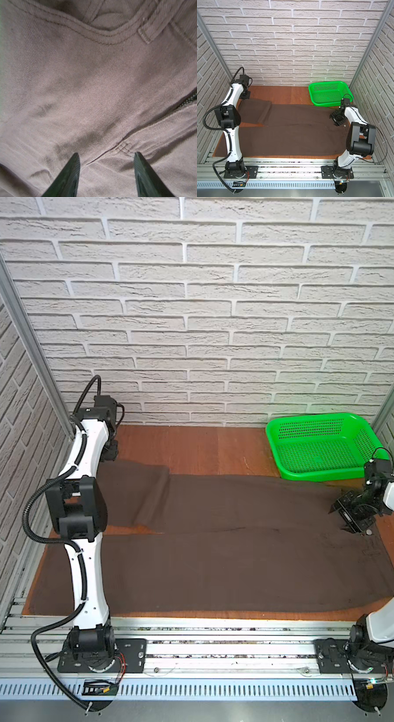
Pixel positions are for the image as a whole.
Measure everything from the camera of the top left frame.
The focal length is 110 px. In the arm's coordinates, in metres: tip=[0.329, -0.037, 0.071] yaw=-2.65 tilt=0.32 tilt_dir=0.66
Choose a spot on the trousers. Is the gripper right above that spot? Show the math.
Trousers: pixel (92, 84)
Going straight down, the gripper lands at: (120, 114)
Offset right in the picture: about -0.038 m
Offset up in the picture: about 0.034 m
Picture right, in the arm's axes = (cos(yaw), sin(yaw)) = (cos(-2.65), sin(-2.65)) = (-0.882, -0.472)
Picture up, in the arm's axes = (-sin(yaw), cos(yaw)) = (0.472, -0.882)
Move = offset right * picture right + offset up * picture up = -0.038 * (-0.882, -0.472) + 0.034 * (0.472, -0.882) = (0.050, -0.012) m
Goal = tip + move = (0.329, -0.037) + (0.050, -0.012) = (0.379, -0.049) m
Length of the move = sqrt(0.050^2 + (-0.012)^2) = 0.051 m
Lined up (within 0.02 m)? 0.051 >= 0.02, so no
